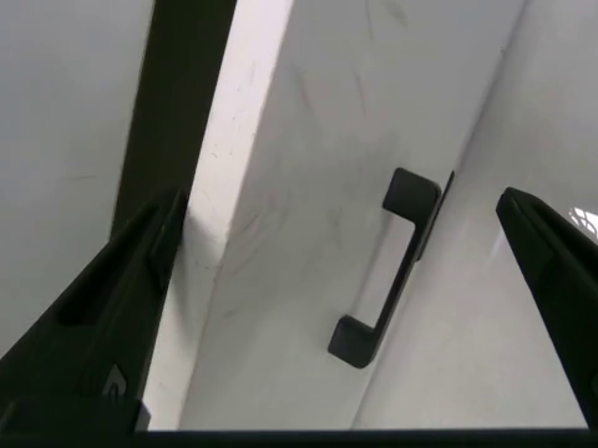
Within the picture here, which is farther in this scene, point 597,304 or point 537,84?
point 537,84

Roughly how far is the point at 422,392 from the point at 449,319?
12.8cm

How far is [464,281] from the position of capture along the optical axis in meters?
0.57

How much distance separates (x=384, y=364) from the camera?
484 mm

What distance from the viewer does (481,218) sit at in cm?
57.4

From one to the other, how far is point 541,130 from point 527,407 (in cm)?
38.0

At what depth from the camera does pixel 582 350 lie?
8.8 centimetres

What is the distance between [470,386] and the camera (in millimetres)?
573

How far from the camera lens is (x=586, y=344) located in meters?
0.09

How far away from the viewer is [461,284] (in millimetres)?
576

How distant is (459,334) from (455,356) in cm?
3.6

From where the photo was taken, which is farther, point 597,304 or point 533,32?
point 533,32

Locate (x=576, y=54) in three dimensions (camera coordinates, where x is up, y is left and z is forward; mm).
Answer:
(213, -347, 499)

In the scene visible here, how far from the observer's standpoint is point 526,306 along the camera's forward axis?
0.55m

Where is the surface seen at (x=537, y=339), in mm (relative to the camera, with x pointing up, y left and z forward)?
(-158, -327, 544)

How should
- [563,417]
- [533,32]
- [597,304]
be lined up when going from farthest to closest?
[563,417], [533,32], [597,304]

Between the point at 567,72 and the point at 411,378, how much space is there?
18.87 inches

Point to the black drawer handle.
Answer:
(414, 196)
